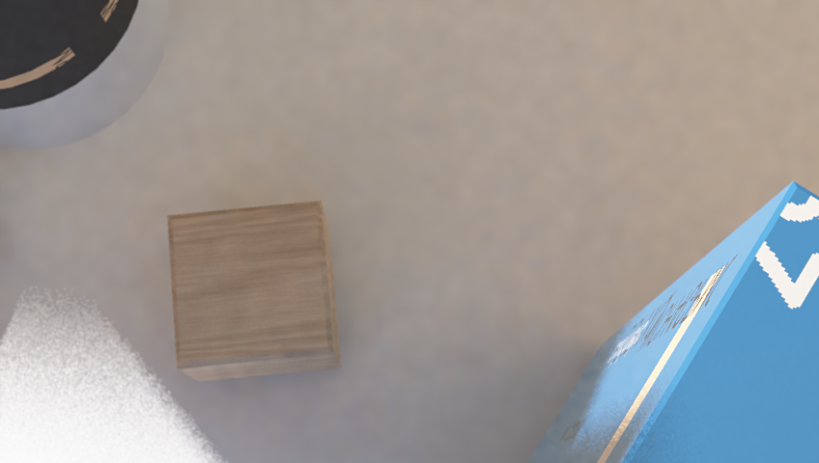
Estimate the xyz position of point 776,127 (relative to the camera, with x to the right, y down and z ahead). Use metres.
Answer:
(0.105, -0.030, 0.396)

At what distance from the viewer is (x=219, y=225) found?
351 millimetres

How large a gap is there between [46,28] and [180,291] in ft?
0.239

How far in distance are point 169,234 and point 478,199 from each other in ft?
0.299

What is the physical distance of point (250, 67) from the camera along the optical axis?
400 mm

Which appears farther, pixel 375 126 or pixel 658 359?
pixel 375 126

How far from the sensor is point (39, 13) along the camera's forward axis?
1.023ft

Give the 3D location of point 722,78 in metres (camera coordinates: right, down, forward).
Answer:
(0.091, -0.044, 0.399)

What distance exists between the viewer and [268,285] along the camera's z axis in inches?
13.68

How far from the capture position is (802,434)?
18.3 cm

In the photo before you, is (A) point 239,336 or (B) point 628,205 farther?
(B) point 628,205

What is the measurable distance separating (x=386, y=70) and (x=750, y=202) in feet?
0.364

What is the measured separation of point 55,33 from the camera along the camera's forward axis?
0.326m

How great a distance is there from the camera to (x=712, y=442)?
18.2cm

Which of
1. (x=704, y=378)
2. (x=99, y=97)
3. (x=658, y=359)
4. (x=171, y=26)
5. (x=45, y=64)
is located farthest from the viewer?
(x=171, y=26)

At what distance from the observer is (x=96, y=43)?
0.347 m
